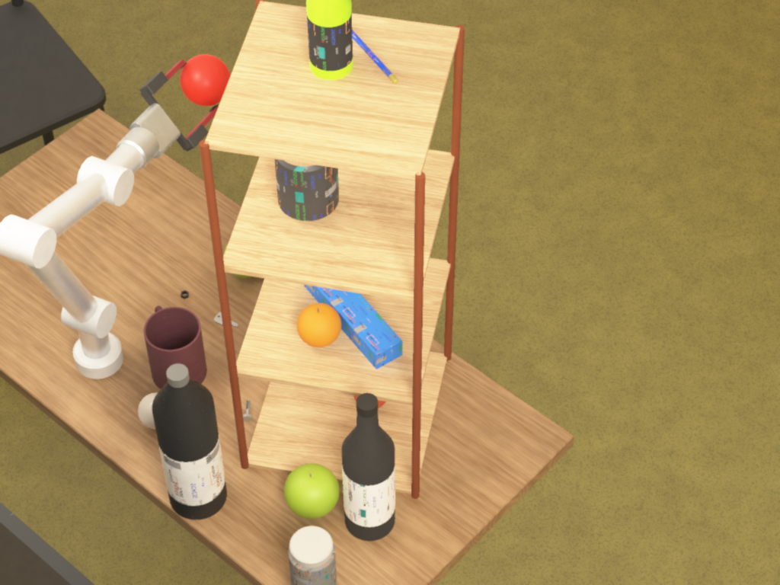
Is it the surface at x=187, y=542 or the surface at x=353, y=365 that's farther from the camera?
=> The surface at x=187, y=542.
Estimate the true distance between the mug @ x=174, y=337 and the surface at x=304, y=73.
=> 0.71 m.
Calculate the distance from the pen @ x=374, y=58 to the bottle @ x=369, y=474.
=> 0.60 m.
The bottle @ x=369, y=474 — depth?
=> 2.34 m.
Tell me the depth offset from the jar @ x=312, y=557 to the mug @ x=174, y=337.
=> 0.39 m.
